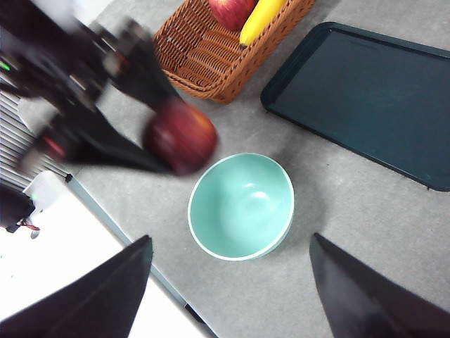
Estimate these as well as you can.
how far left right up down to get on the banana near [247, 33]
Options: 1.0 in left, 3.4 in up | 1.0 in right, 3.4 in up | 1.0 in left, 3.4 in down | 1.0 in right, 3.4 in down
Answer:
1.0 in right, 3.4 in up
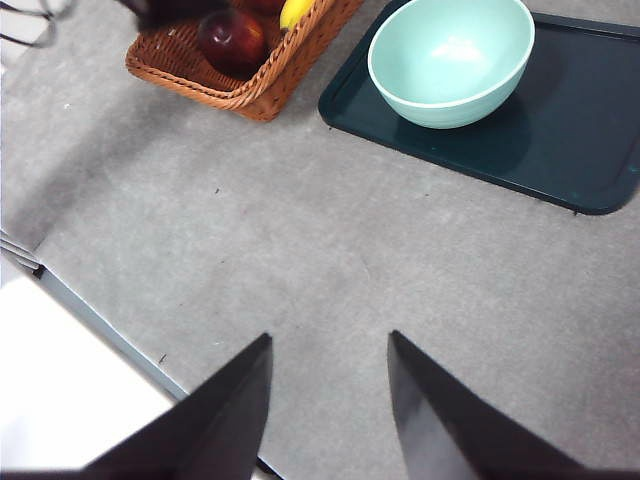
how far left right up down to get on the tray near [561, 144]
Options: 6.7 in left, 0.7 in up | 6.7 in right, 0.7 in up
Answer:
6.7 in right, 0.7 in up
